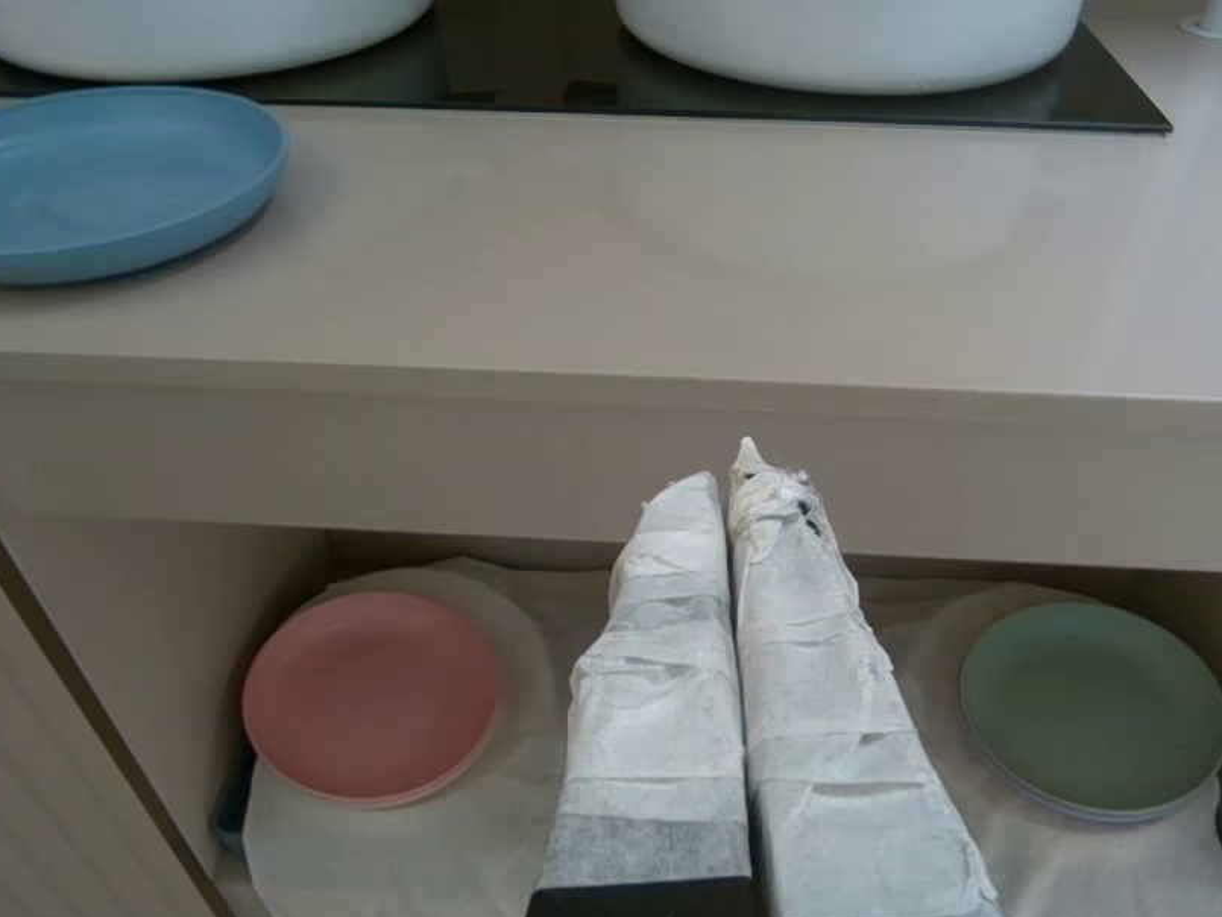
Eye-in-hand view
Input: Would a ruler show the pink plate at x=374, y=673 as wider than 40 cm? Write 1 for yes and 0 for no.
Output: 0
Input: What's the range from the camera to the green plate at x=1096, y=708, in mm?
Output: Depth: 778 mm.
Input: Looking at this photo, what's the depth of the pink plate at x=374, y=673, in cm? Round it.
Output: It's about 81 cm away.
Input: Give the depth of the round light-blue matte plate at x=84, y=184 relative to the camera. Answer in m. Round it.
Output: Somewhere near 0.50 m.
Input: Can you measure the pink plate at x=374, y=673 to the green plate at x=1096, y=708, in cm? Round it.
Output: Looks like 59 cm.
